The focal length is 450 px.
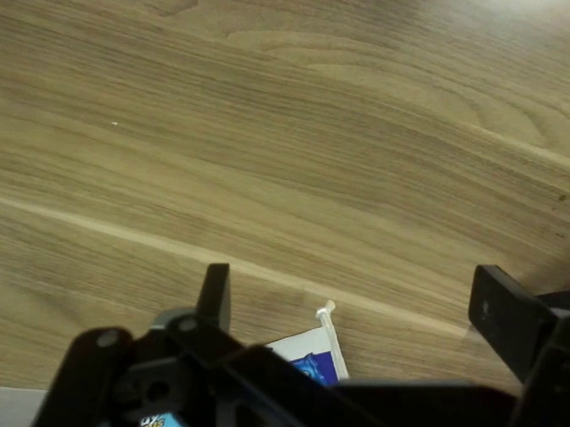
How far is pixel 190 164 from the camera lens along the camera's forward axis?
0.362 m

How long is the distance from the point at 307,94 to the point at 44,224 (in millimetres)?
245

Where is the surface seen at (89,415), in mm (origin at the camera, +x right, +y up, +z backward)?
(-36, -38, -82)

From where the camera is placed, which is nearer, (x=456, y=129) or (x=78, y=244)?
(x=456, y=129)

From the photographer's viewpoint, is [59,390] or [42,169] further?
[42,169]

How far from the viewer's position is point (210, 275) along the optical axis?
145 mm

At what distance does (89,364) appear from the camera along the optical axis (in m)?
0.096

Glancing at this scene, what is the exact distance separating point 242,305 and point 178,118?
17.5 centimetres

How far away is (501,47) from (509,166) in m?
0.092

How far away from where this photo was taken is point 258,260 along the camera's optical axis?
394mm

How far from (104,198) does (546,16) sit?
362 millimetres

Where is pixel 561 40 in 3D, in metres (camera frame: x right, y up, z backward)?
(0.201, 0.126, -0.338)

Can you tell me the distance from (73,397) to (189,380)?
3.2 cm

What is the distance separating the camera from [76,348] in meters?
0.101

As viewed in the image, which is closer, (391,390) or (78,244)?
(391,390)

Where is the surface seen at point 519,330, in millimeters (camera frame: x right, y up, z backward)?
(68, -34, -133)

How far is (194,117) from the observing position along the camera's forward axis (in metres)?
0.348

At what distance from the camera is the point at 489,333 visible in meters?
0.150

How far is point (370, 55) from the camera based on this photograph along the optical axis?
33.8 centimetres

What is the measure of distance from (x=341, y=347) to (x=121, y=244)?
22.4 cm

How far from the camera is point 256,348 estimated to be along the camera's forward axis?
9.7 centimetres

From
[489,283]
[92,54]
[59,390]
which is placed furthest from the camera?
[92,54]

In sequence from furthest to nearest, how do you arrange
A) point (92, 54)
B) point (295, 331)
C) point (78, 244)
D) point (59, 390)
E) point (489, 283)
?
point (295, 331) → point (78, 244) → point (92, 54) → point (489, 283) → point (59, 390)
